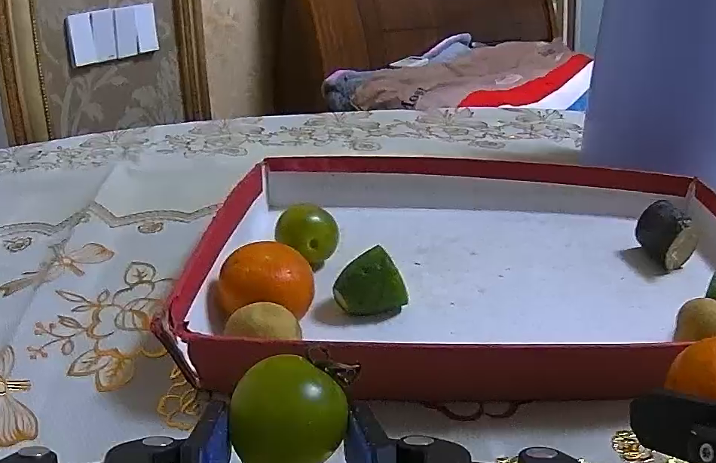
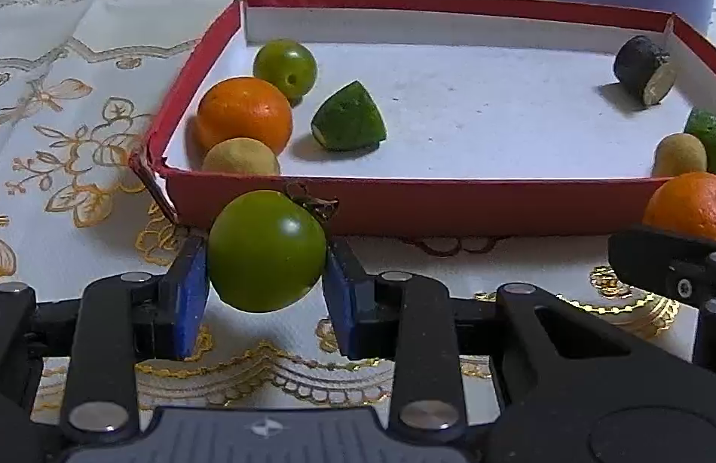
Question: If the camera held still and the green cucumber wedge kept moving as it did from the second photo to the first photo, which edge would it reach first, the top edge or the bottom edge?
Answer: the bottom edge

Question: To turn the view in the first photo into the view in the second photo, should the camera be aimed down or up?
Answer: down

